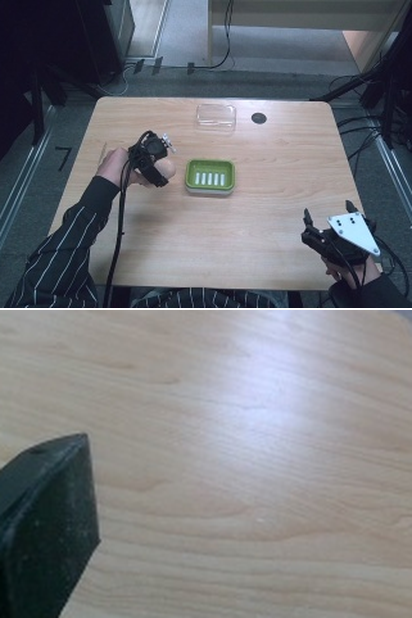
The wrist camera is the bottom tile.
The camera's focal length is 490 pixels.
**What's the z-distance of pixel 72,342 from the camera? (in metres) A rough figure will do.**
Roughly 0.35m from the viewpoint.

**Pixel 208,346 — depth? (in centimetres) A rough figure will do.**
I'd estimate 38cm.

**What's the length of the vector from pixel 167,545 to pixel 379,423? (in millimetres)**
Close to 195mm.

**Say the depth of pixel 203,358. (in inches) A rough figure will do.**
Roughly 14in.

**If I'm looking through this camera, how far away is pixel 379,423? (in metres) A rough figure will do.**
Approximately 0.35m.

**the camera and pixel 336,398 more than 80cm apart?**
Nope

